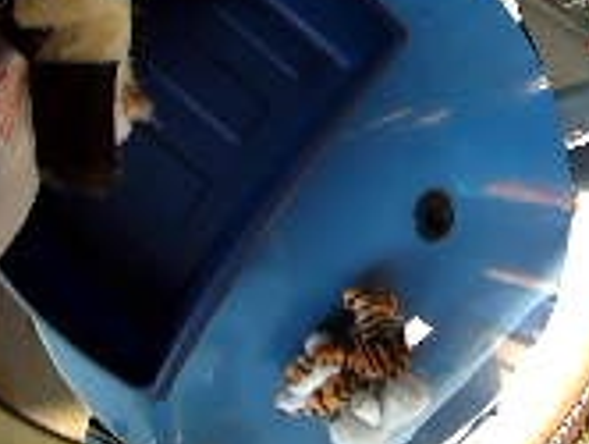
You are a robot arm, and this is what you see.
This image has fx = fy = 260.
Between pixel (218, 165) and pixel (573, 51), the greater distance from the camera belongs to pixel (573, 51).
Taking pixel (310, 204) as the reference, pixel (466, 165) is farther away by 4.5 cm.
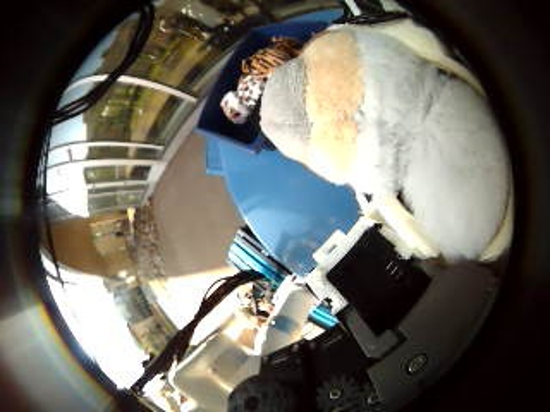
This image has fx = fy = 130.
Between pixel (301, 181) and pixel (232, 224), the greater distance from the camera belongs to pixel (232, 224).
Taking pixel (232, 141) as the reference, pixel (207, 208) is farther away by 134.2 cm.
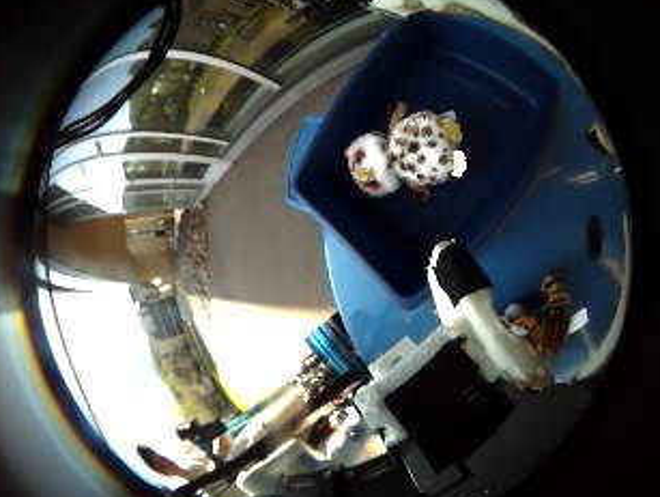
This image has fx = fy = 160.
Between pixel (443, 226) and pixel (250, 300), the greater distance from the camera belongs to pixel (250, 300).
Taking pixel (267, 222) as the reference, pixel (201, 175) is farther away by 58.2 cm.
